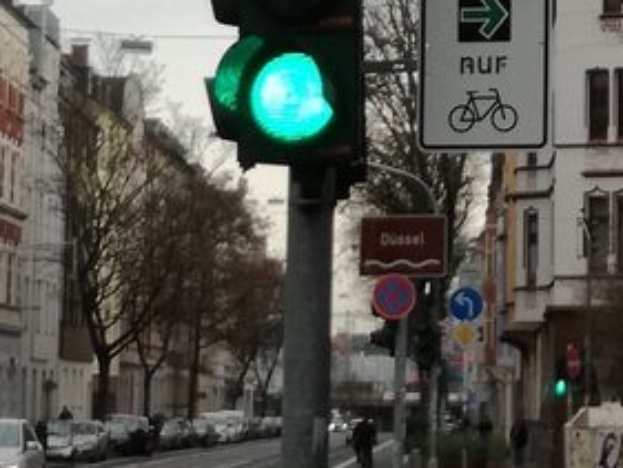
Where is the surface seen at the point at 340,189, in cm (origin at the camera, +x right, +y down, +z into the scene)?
(9, -13, 654)

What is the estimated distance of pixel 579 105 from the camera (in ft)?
195

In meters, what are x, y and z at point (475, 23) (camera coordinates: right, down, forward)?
(0.51, -0.66, 6.67)

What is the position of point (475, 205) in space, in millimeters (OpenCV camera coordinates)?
(4817, -846, 62999)

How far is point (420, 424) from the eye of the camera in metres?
48.1

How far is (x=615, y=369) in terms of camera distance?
135 ft

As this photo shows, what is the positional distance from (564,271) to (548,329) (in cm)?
377

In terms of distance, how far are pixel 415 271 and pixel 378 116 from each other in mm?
35317

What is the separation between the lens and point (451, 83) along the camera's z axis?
6641mm

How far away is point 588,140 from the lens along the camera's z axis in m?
59.6

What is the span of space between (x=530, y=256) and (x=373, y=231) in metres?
43.1

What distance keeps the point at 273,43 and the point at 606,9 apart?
2143 inches

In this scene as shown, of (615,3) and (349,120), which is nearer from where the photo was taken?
(349,120)

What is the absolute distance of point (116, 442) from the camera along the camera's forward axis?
253ft

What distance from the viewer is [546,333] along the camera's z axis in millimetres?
63432

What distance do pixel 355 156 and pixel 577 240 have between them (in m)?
52.8

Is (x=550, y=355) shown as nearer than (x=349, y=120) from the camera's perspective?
No

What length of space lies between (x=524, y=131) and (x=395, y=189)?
167 ft

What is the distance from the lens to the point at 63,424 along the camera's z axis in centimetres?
7234

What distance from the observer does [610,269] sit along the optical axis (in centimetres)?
5682
